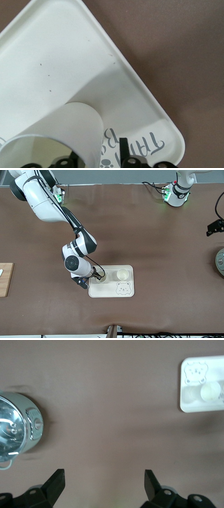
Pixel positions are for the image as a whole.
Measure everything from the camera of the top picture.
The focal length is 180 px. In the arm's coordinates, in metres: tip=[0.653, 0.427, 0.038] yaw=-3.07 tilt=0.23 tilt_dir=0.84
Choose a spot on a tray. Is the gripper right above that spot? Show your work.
Tray: pixel (57, 42)
Where the gripper would land: (101, 147)
Error right in the image ≈ -0.052 m
Error up in the image ≈ 0.094 m
Image right, in the arm's axes = (cos(yaw), sin(yaw)) = (cos(-3.07), sin(-3.07)) = (-0.997, -0.072)
Image up, in the arm's axes = (-sin(yaw), cos(yaw)) = (0.072, -0.997)
Move = error right * image right + error up * image up = -0.052 * (-0.997, -0.072) + 0.094 * (0.072, -0.997) = (0.059, -0.090) m
Target = tip + move = (0.653, 0.427) + (0.059, -0.090) = (0.712, 0.337) m
Length of the move = sqrt(0.059^2 + (-0.090)^2) = 0.108 m
Lined up (within 0.02 m)? 0.108 >= 0.02, so no
